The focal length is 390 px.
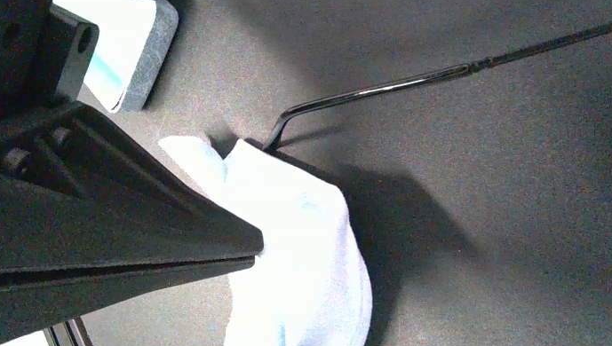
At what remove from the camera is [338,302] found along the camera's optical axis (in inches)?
4.80

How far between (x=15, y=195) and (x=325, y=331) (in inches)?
3.50

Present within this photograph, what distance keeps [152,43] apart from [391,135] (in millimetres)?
129

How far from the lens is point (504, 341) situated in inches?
5.13

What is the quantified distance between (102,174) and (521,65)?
13.0cm

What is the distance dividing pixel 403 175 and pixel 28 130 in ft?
0.380

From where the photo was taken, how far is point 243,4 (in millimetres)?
173

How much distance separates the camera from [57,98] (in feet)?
0.338

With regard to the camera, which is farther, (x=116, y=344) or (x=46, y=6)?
(x=116, y=344)

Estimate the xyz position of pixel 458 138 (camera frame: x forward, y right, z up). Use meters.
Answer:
(0.132, 0.051, 0.012)

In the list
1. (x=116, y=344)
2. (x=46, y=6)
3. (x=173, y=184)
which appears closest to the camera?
(x=46, y=6)

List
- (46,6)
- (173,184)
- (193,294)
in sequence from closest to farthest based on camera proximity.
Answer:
(46,6), (173,184), (193,294)

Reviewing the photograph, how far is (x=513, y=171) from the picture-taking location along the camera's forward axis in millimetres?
125

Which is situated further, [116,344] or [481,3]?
[116,344]

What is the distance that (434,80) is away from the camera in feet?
0.440

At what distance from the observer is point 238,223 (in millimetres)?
124

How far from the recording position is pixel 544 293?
4.86 inches

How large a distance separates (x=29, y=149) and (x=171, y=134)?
0.124 m

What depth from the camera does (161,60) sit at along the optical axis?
7.87 inches

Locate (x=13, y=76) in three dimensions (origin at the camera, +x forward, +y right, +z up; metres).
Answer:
(0.090, -0.073, 0.024)

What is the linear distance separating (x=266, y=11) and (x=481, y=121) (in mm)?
101

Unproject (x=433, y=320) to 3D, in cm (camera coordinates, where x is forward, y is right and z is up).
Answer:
(14.2, 4.6, -5.3)
